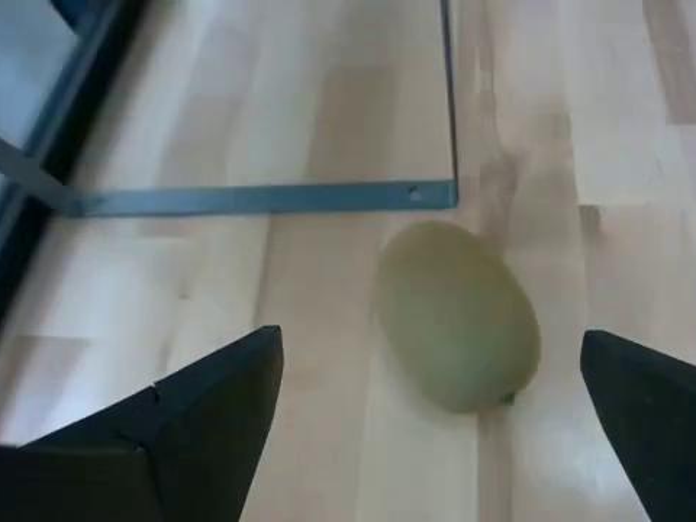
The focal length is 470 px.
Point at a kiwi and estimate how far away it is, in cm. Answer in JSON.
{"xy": [456, 316], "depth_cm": 15.6}
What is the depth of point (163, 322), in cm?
21.5
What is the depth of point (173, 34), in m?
0.30
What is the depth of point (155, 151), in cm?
26.2
